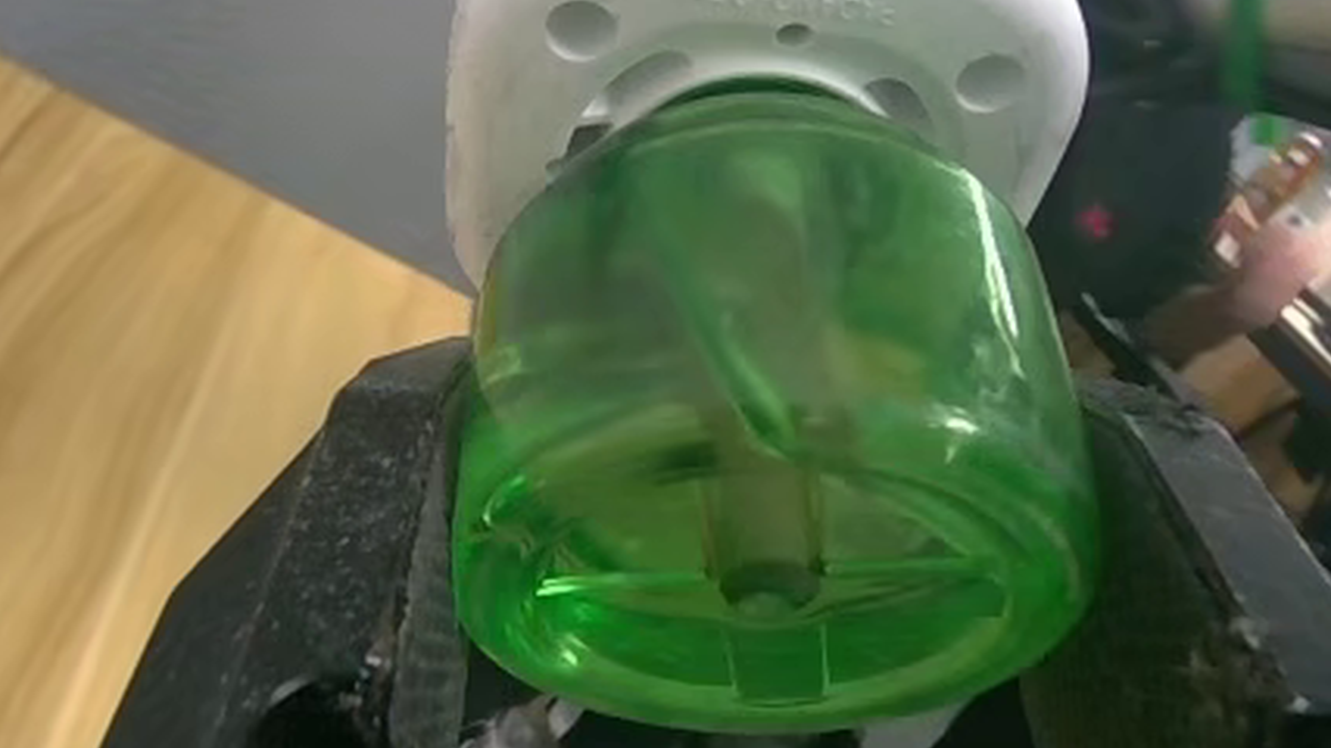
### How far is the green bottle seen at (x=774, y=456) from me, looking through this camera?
70 millimetres.

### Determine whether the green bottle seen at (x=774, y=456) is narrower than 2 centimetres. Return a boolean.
False

